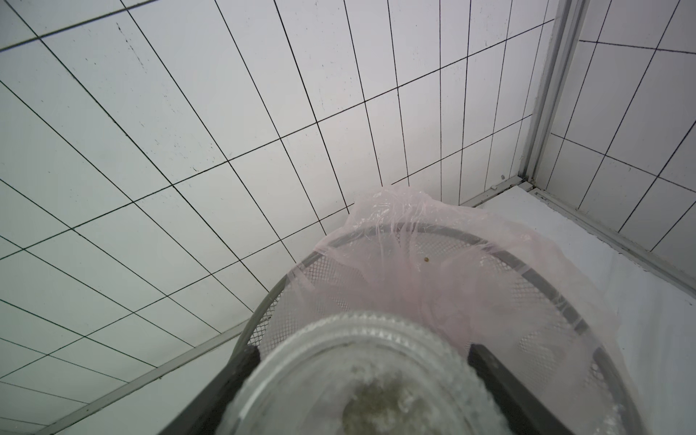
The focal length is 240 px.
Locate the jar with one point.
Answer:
[361,376]

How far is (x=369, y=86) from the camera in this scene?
0.358 meters

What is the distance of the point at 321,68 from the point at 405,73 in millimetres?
129

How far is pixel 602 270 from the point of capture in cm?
41.0

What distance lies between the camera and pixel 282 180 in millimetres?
389

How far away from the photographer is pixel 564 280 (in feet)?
0.488

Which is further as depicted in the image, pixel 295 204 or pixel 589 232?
pixel 589 232

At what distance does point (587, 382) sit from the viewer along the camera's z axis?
127mm

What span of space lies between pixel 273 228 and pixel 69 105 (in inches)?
10.42

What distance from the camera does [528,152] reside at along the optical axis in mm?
568

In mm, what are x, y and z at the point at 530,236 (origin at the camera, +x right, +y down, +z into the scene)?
(113, 11, 162)

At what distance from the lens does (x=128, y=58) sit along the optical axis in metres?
0.250

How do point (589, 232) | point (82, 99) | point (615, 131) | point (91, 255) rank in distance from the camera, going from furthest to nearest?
point (589, 232) → point (615, 131) → point (91, 255) → point (82, 99)

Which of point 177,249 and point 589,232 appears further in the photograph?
point 589,232

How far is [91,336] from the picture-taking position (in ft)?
1.338

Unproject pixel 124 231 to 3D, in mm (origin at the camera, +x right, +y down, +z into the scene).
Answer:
(-327, 17, 338)

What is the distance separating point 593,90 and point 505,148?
0.158 metres

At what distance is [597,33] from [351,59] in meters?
0.403
